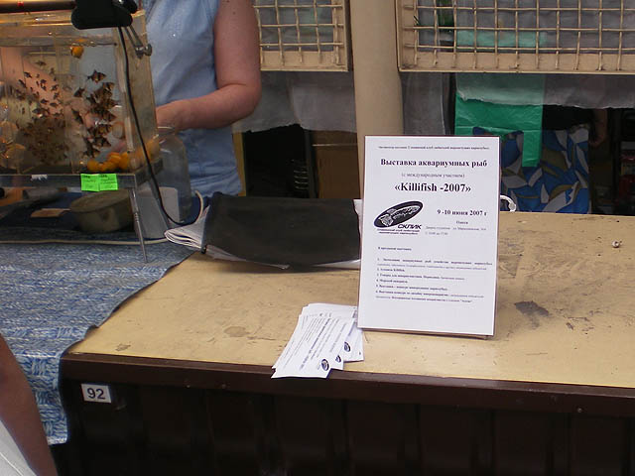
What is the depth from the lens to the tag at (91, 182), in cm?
134.1
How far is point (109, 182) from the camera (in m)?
1.330
